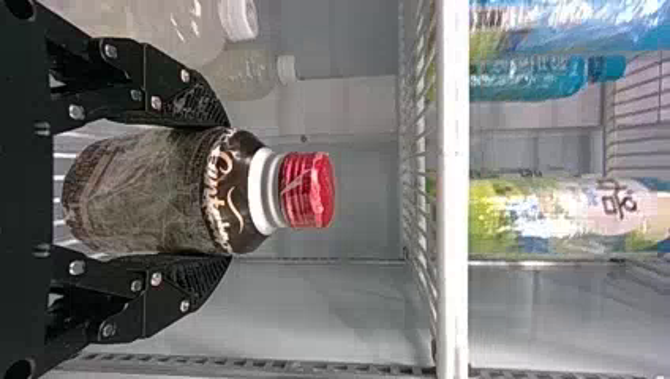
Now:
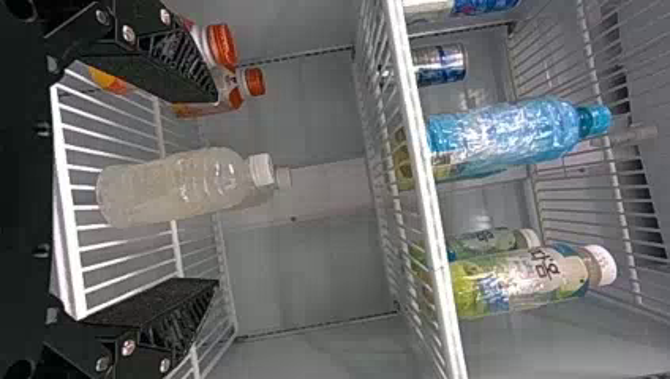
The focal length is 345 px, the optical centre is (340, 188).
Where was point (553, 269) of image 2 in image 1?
[630, 205]
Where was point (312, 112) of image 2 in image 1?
[341, 14]
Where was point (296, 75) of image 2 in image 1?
out of view
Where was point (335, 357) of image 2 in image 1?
[319, 291]
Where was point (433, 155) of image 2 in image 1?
[477, 11]
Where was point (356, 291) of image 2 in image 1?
[362, 230]
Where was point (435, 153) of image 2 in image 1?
[480, 8]
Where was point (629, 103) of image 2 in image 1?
out of view
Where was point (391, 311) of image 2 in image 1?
[397, 259]
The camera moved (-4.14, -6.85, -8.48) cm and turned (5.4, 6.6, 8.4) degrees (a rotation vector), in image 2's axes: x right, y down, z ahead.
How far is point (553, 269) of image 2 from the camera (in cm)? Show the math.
Match in image 1: (630, 205)
Lens distortion: small
With the camera's turn undone = (630, 205) rotated by (-5.4, -6.6, -8.4) degrees = (570, 198)
Shift in y = 198 - 269 = -71 px
Pixels from centre = 198 - 188 = 10 px
Depth = (focal length * move down - pixels from centre * move ahead) / shift = (345 * (-6.85) - 10 * (-8.48)) / (-71) = (-2363.25 - (-84.8)) / (-71) = -2278.45 / (-71) = 32.1 cm
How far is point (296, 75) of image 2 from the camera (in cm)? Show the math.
Match in image 1: out of view, so can't triangulate
Estimated depth ~ 60.8 cm
